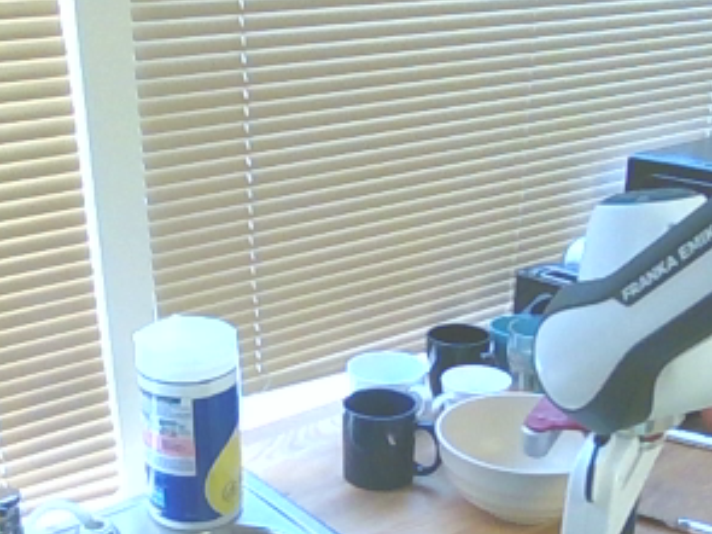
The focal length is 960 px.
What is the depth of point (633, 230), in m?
0.670
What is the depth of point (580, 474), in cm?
70.6
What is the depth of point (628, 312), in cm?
56.3
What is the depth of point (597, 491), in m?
0.700
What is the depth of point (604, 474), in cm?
69.7
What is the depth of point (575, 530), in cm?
71.6
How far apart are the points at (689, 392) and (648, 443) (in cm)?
15.5
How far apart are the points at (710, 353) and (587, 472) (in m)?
0.133
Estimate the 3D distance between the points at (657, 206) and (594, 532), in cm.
23.8
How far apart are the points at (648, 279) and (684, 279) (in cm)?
2.4
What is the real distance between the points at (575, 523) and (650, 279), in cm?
23.6
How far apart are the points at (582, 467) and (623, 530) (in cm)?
18.0
